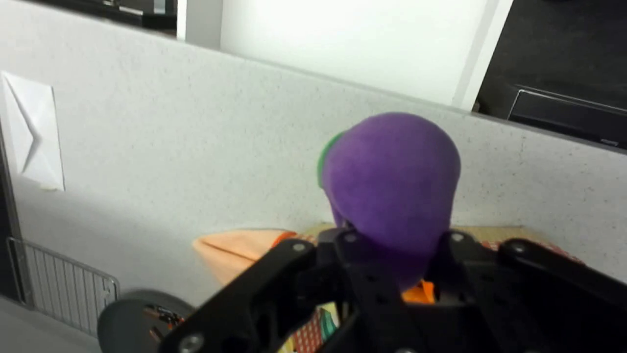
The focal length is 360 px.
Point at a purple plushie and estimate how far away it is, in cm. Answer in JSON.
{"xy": [390, 167], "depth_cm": 13.3}
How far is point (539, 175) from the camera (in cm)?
35.2
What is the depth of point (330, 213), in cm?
43.7
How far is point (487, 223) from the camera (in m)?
0.385
